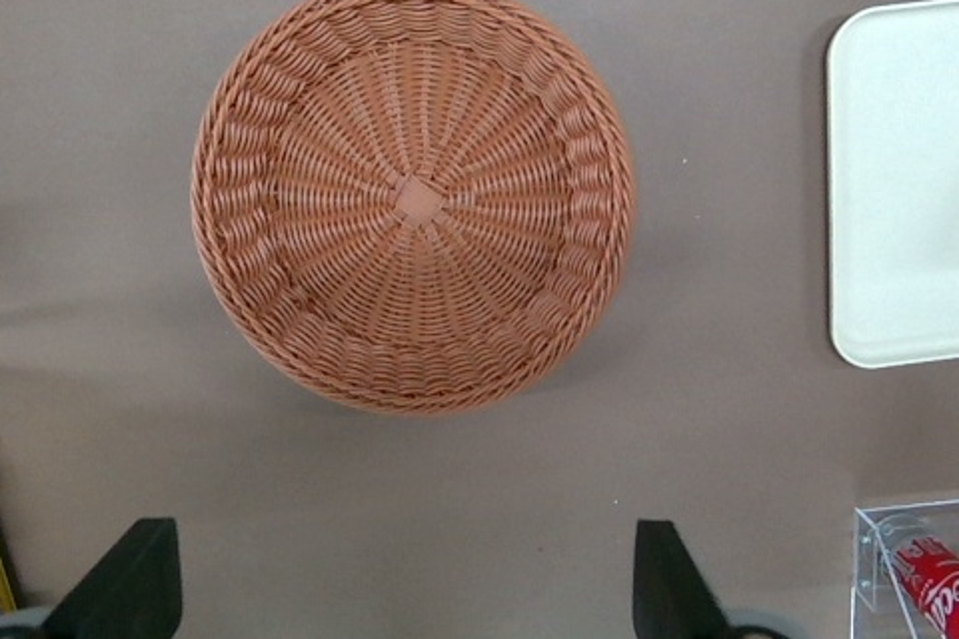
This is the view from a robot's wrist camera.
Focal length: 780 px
### How much higher or lower than the tool line is the whole basket at (414, 190), as seen by the wrist camera? In mm, please. Count up as positive.
+53

### How far is the whole basket at (414, 190) in front of your fingers, counting only the direction they point? In mm, please.
407

